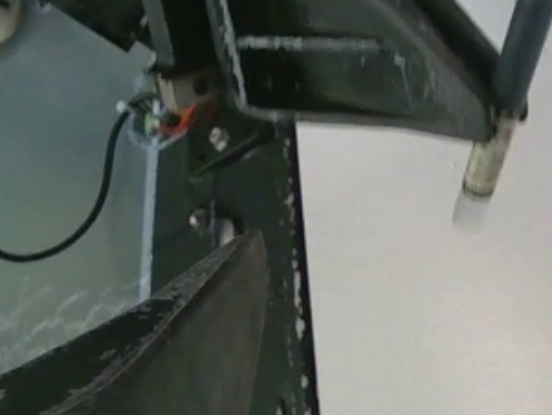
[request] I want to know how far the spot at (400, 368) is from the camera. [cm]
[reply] 37.5 centimetres
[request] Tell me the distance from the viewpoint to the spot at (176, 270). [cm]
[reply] 51.8 centimetres
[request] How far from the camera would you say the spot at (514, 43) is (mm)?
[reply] 180 millimetres
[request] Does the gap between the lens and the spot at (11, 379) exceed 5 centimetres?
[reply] Yes
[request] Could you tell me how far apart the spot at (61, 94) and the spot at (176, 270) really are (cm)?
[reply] 29.3 centimetres
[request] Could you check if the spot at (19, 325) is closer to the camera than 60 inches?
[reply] Yes
